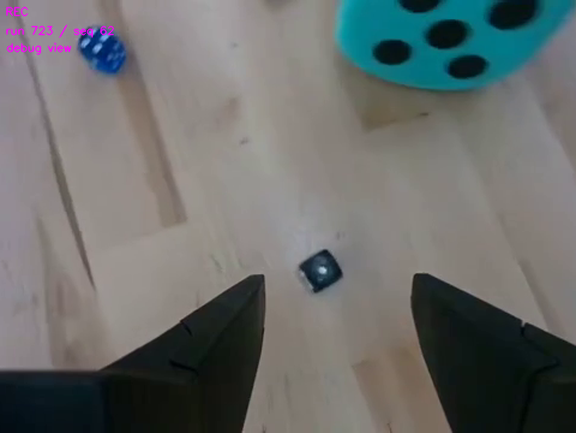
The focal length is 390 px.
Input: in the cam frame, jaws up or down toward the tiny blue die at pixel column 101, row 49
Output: up
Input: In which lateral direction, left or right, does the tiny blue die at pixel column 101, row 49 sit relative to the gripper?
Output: left
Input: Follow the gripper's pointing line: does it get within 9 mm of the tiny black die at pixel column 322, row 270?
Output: no
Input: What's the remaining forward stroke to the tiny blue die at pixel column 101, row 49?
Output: 88 mm
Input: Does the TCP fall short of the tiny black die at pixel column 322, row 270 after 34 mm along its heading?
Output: yes
